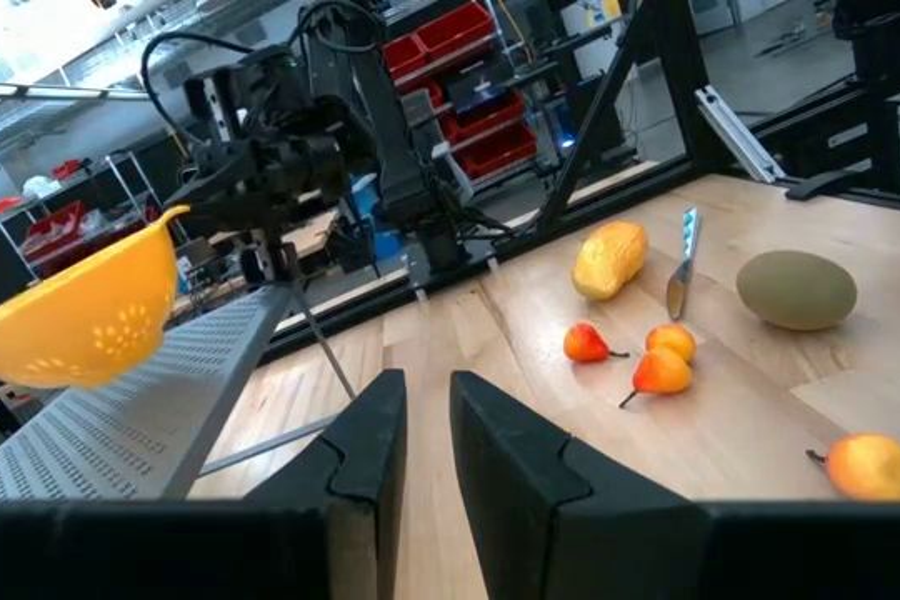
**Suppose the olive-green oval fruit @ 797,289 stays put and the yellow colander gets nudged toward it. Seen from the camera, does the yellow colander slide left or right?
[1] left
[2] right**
2

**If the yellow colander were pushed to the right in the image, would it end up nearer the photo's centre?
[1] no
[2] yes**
2

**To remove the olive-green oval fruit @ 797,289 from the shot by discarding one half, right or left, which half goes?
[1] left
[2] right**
2

